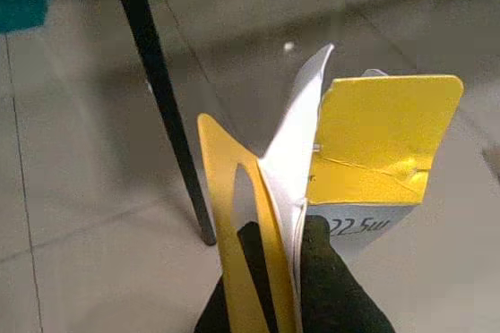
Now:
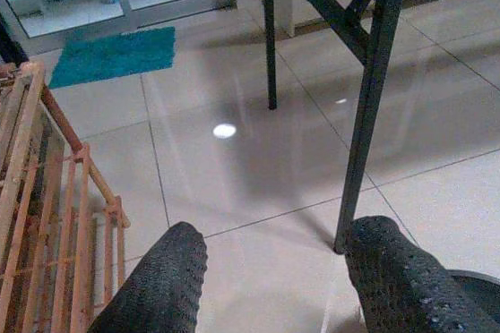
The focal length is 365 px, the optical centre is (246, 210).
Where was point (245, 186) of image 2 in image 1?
[117, 172]
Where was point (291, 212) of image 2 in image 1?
[165, 199]
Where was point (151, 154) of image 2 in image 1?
[14, 136]
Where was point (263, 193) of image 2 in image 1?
[136, 179]
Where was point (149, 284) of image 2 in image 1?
on the gripper
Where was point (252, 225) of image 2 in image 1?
[120, 217]
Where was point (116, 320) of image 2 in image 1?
on the gripper
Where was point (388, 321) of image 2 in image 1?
on the gripper
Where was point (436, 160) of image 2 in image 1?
hidden
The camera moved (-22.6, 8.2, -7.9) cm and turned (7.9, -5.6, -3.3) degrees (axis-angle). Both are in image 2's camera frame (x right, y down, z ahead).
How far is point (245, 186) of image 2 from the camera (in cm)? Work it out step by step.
Match in image 1: (117, 172)
Lens distortion: small
With the camera's turn undone = (117, 172) rotated by (-7.9, 5.6, 3.3) degrees = (157, 217)
Disparity in x = 157 - 245 = -88 px
Pixels from centre = 157 - 246 = -89 px
Depth = (focal length × move right - pixels from centre × move ahead) / disparity = (365 × (-22.6) - (-89) × (-7.9)) / (-88) = (-8249 - 703.1) / (-88) = -8952.1 / (-88) = 101.7 cm
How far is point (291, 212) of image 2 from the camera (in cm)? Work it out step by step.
Match in image 1: (165, 199)
Lens distortion: small
With the camera's turn undone = (165, 199) rotated by (-7.9, 5.6, 3.3) degrees = (201, 246)
Disparity in x = 201 - 291 = -90 px
Pixels from centre = 201 - 246 = -45 px
Depth = (focal length × move right - pixels from centre × move ahead) / disparity = (365 × (-22.6) - (-45) × (-7.9)) / (-90) = (-8249 - 355.5) / (-90) = -8604.5 / (-90) = 95.6 cm
